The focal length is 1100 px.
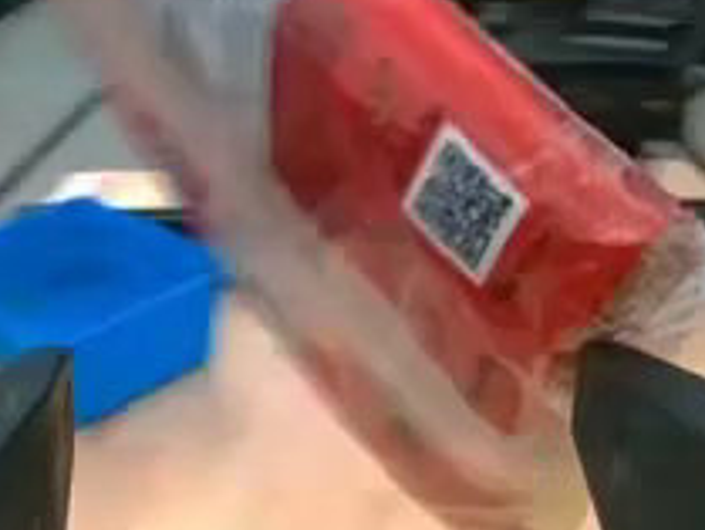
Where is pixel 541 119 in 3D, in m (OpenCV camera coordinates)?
(0.019, -0.015, 0.115)

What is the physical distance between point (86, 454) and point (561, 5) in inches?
13.56

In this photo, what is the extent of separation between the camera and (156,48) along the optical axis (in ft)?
0.519

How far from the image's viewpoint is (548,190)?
11.1 cm

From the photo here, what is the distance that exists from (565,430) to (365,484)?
372 mm

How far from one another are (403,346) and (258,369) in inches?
17.37

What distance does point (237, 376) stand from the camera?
56.5 cm

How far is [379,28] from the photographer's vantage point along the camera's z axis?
4.88 inches

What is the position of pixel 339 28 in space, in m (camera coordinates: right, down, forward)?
(-0.002, -0.028, 0.128)

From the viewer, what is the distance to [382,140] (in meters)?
0.126

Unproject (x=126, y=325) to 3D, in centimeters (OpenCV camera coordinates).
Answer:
(-11.0, 2.9, 52.1)

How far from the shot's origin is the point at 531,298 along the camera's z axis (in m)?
0.116

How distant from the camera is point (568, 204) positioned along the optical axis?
4.33 inches

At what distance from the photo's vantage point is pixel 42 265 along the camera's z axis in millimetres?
632

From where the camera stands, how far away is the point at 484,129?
0.380 ft

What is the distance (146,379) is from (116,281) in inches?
3.82
